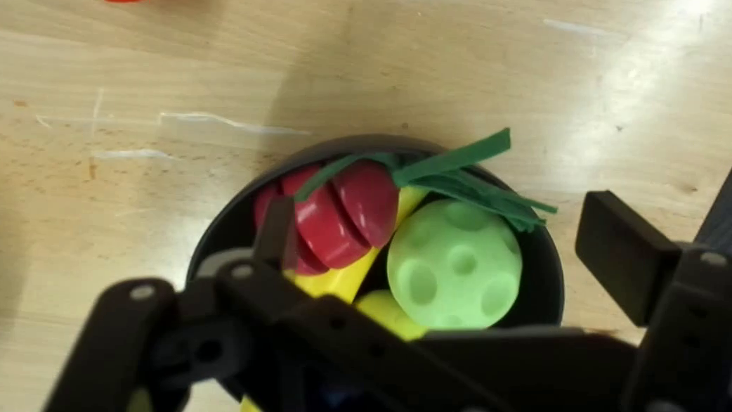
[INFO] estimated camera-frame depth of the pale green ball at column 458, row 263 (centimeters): 21.7
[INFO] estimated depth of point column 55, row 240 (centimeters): 29.4
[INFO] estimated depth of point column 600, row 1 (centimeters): 23.3
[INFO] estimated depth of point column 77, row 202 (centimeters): 28.3
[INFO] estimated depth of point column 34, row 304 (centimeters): 31.6
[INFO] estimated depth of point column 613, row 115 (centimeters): 25.8
